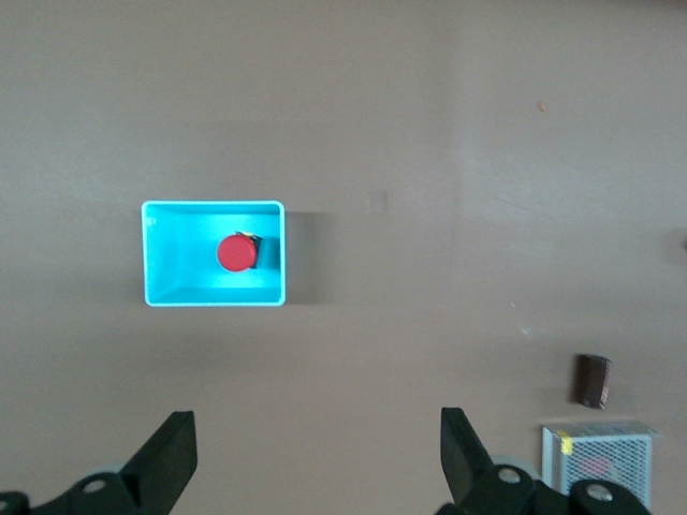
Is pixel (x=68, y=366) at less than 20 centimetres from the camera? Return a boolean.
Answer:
false
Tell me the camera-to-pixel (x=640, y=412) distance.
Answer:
about 53.1 centimetres
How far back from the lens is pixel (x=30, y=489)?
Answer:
about 50.7 centimetres
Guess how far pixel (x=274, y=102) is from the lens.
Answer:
about 48.5 centimetres
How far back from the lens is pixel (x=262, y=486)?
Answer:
about 51.9 centimetres
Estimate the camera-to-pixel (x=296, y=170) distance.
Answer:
about 49.2 centimetres
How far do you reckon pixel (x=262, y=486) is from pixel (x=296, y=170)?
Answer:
about 39.5 centimetres
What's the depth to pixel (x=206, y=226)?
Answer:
about 49.1 centimetres
